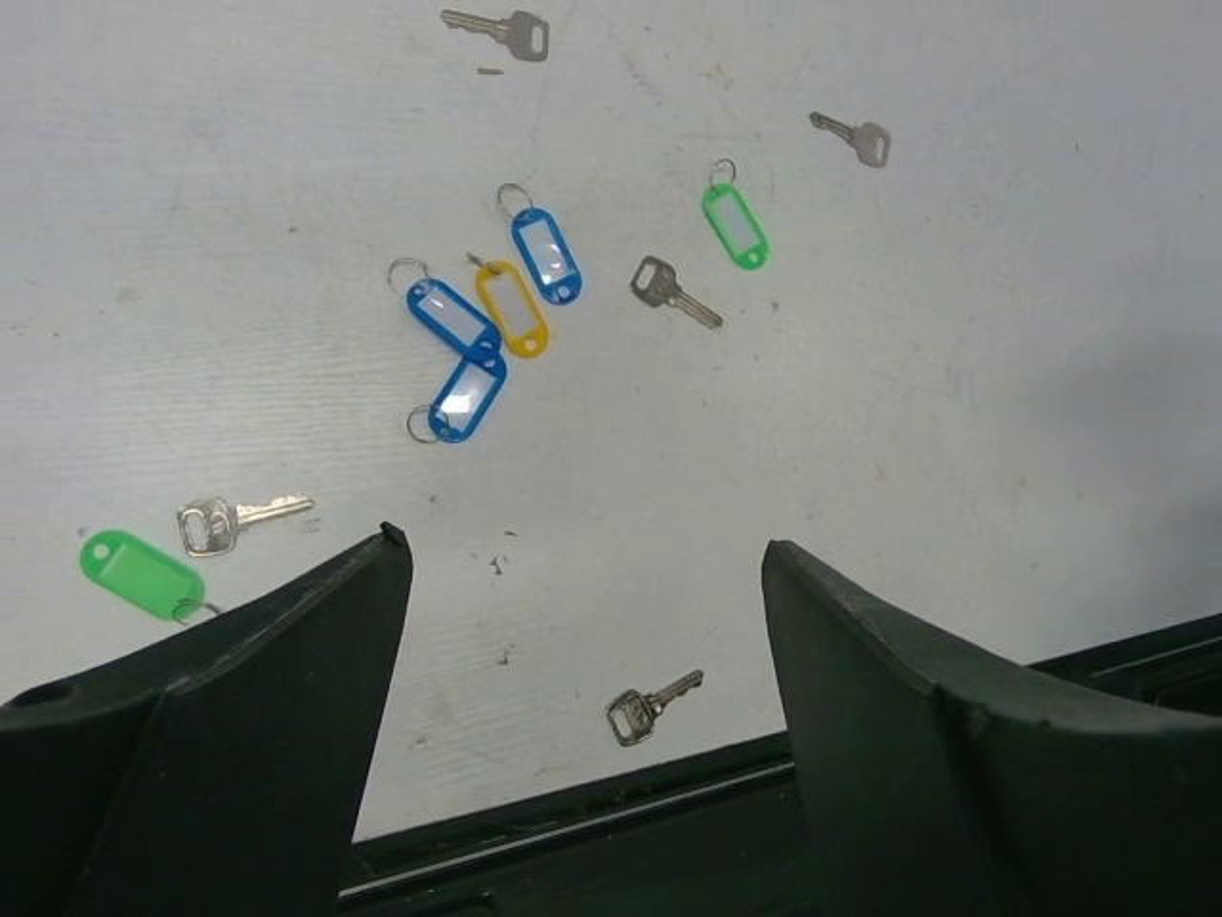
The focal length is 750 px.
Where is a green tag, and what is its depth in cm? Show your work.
Pixel: (125, 564)
Edges: (87, 544), (197, 605)
Apparent size = √((197 - 87)² + (605 - 544)²) = 126 px
Actual size ≈ 4.9 cm
Depth = focal length · actual size / apparent size = 750 · 4.9 / 126 = 29.2 cm
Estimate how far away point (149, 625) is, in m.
0.303
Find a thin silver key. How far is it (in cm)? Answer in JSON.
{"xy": [871, 138], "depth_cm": 42.9}
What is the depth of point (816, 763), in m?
0.112
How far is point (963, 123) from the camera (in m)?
0.451
